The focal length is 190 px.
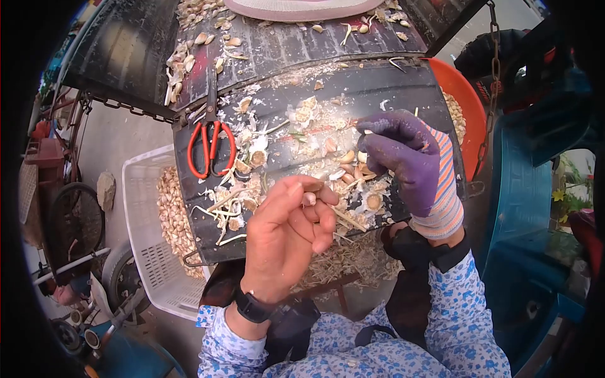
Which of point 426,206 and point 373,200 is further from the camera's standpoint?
point 373,200

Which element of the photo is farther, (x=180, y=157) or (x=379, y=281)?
(x=379, y=281)

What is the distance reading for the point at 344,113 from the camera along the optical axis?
0.953 ft

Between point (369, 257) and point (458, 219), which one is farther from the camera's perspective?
point (369, 257)

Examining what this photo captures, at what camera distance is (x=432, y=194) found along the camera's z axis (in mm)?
142

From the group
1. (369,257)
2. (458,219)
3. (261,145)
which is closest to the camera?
(458,219)

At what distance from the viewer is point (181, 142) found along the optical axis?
301 millimetres

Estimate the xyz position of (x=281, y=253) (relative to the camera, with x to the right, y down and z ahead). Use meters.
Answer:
(-0.032, 0.059, 0.179)

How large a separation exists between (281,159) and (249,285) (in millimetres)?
190

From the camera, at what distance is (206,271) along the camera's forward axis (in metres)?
0.408

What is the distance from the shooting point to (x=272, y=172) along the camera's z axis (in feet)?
0.977

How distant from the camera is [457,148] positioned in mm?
291

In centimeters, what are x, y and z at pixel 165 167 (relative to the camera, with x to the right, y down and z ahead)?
(-59.8, -10.0, 60.6)

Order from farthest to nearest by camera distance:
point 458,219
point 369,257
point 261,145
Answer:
point 369,257 > point 261,145 > point 458,219

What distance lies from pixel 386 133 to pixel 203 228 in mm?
330

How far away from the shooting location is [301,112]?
28.1 cm

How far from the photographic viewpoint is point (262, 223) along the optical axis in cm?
16.9

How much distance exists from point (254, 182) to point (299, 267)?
15.9 centimetres

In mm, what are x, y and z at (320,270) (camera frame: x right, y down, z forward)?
(25, 291, 689)

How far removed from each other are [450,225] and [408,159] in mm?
80

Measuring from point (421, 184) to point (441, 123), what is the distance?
23.8 cm

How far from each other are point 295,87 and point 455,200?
28.1 centimetres

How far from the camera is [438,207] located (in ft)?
0.477
